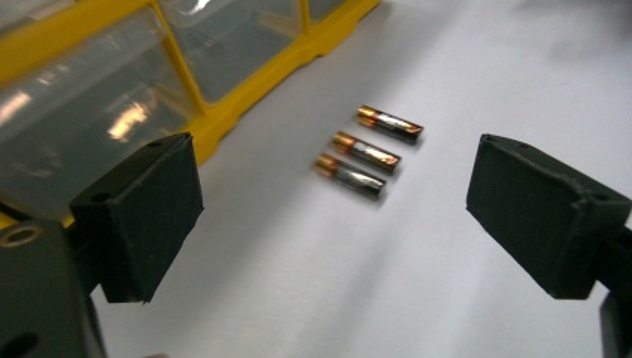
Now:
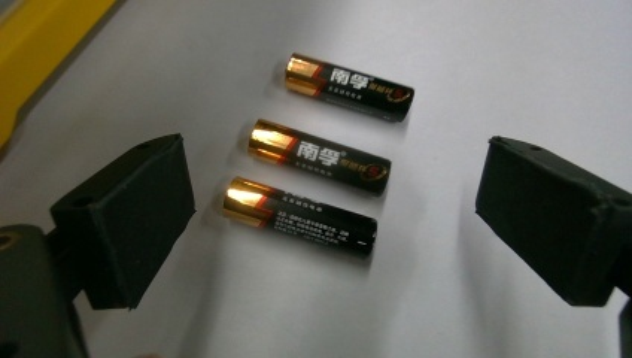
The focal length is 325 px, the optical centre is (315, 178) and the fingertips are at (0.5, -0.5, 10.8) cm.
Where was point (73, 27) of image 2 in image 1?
[266, 86]
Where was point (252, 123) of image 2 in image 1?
[335, 133]
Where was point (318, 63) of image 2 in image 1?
[374, 110]
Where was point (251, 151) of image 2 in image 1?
[333, 146]
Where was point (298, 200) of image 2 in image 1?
[349, 165]
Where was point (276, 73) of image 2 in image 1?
[354, 115]
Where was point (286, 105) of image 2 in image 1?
[356, 129]
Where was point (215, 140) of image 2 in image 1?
[316, 142]
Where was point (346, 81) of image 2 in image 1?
[386, 119]
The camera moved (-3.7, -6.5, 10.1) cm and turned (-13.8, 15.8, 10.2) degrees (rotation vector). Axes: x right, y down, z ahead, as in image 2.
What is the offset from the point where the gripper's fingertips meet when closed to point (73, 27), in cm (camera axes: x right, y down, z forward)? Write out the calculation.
In image 1: (266, 86)
Lens distortion: small
Corrected for the turn = (266, 86) rotated by (13.8, -15.8, -10.2) degrees = (129, 1)
Shift in x = 129 - 73 = 56 px
Pixels from centre = 129 - 315 = -186 px
Depth = (focal length * move right - pixels from centre * move ahead) / shift = (325 * (-3.7) - (-186) * 10.1) / 56 = (-1202.5 - (-1878.6)) / 56 = 676.1 / 56 = 12.1 cm
Right of the camera = (x - centre x) * depth / focal length = (73 - 315) * 12.1 / 325 = -9.0 cm
Down from the camera = (y - centre y) * depth / focal length = (27 - 178) * 12.1 / 325 = -5.6 cm
From the fingertips = (right, down, depth) - fingertips = (-9.0, -5.6, 12.1) - (0.5, -0.5, 10.8) = (-9.5, -5.1, 1.3) cm
Would the fingertips close on that exact spot? no
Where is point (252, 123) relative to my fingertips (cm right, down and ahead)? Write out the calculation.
In image 1: (335, 133)
Lens distortion: small
Corrected for the turn = (335, 133) rotated by (13.8, -15.8, -10.2) degrees = (226, 52)
Shift in y = 52 - 123 = -71 px
Pixels from centre = 52 - 178 = -126 px
Depth = (focal length * move down - pixels from centre * move ahead) / shift = (325 * (-6.5) - (-126) * 10.1) / (-71) = (-2112.5 - (-1272.6)) / (-71) = -839.9 / (-71) = 11.8 cm
Right of the camera = (x - centre x) * depth / focal length = (252 - 315) * 11.8 / 325 = -2.3 cm
Down from the camera = (y - centre y) * depth / focal length = (123 - 178) * 11.8 / 325 = -2.0 cm
From the fingertips = (right, down, depth) - fingertips = (-2.3, -2.0, 11.8) - (0.5, -0.5, 10.8) = (-2.8, -1.5, 1.0) cm
Would the fingertips close on that exact spot? maybe
